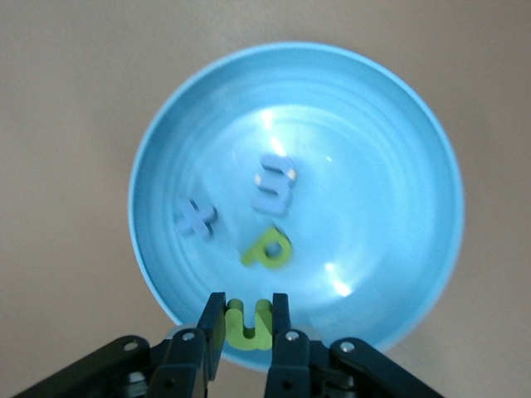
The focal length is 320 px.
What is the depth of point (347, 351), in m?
0.107
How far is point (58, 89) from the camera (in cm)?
21.8
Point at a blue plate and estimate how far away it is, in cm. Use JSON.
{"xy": [371, 224], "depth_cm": 20.7}
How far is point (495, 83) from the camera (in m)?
0.202
